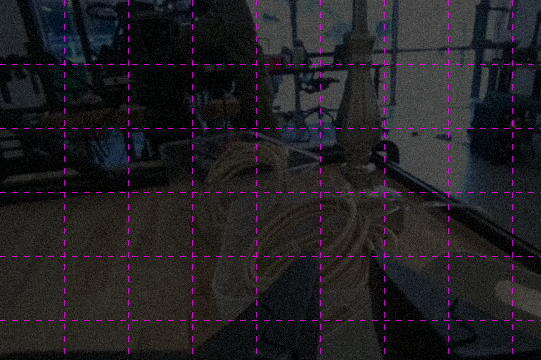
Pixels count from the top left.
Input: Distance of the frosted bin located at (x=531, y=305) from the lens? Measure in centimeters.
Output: 27.8 cm.
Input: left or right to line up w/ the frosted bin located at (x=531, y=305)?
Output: Right.
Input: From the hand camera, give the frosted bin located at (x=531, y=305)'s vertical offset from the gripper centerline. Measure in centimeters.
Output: 10.9 cm down.
